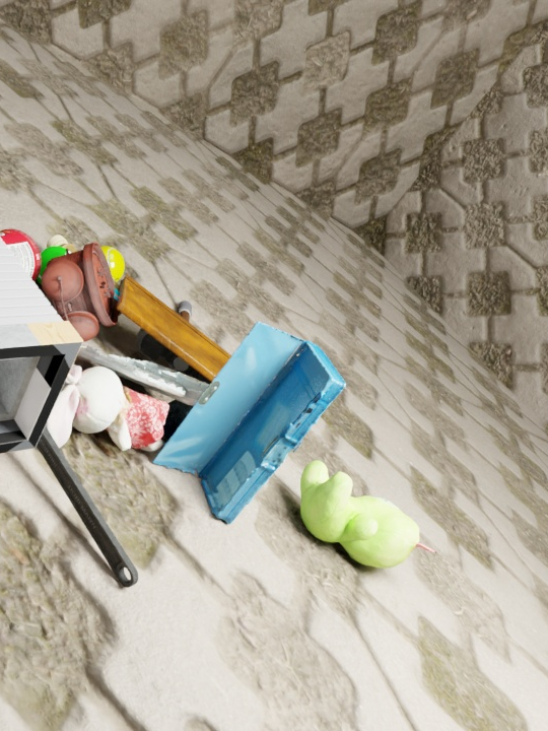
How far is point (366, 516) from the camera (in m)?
1.214
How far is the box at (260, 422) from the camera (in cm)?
110.5
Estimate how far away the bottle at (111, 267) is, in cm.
143.4
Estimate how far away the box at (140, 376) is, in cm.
120.2
